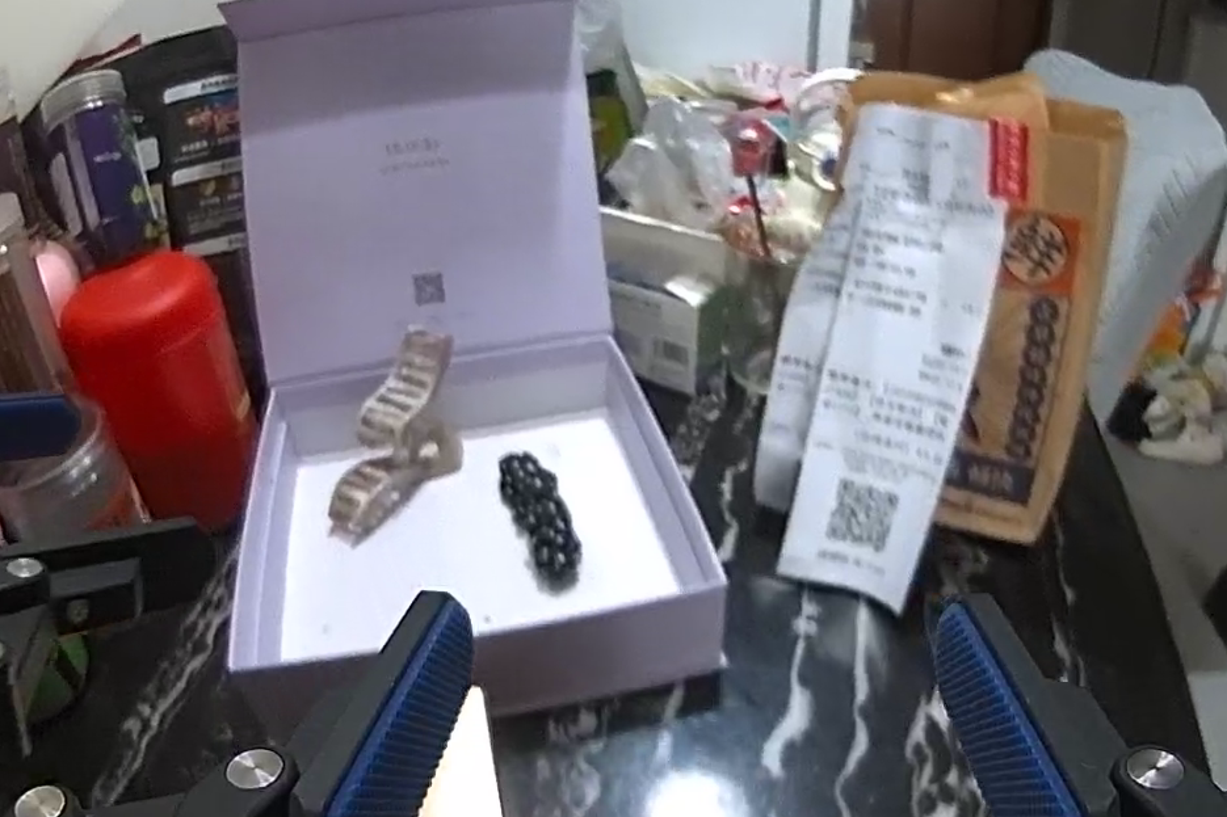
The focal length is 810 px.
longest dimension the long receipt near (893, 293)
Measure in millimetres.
243 mm
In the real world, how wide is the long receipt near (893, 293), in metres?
0.102 m
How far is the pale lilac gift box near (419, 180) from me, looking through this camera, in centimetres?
46.3 cm
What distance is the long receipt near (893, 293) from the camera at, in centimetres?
39.8 cm
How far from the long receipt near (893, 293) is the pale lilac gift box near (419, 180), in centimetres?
28.9 cm
